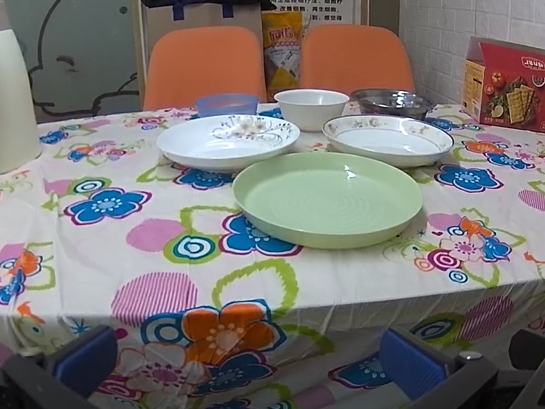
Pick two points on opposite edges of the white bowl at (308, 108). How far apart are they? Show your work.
Real span ≈ 9.3 cm
Edges: (281, 110), (343, 110)
Apparent span = 343 - 281 = 62 px
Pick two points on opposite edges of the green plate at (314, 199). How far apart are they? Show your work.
Real span ≈ 17.9 cm
Edges: (234, 195), (421, 206)
Apparent span = sqrt((421 - 234)^2 + (206 - 195)^2) = 187 px
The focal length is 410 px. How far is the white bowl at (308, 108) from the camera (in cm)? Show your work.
Depth = focal length * real span / apparent span = 410 * 9.3 / 62 = 61.5 cm
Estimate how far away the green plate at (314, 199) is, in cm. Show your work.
Depth = focal length * real span / apparent span = 410 * 17.9 / 187 = 39.2 cm
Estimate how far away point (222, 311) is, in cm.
26.8
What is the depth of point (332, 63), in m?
1.152
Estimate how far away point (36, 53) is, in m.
1.533
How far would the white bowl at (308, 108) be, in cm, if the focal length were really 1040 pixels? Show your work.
Depth = focal length * real span / apparent span = 1040 * 9.3 / 62 = 156.0 cm
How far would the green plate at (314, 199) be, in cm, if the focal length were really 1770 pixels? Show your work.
Depth = focal length * real span / apparent span = 1770 * 17.9 / 187 = 169.4 cm
